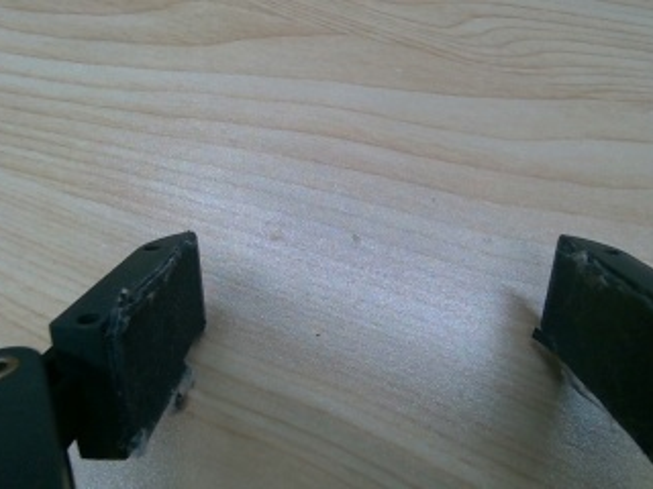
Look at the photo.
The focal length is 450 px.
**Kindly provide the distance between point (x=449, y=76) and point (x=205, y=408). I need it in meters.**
Approximately 0.115 m.

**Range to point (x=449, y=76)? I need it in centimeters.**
Roughly 13.6 cm.

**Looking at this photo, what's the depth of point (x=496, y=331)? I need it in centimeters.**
9.9 cm or so.

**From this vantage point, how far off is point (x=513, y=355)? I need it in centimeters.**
Approximately 9.6 cm.

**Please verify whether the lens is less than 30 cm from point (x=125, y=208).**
Yes

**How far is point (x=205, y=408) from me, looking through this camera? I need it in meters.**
Roughly 0.093 m.

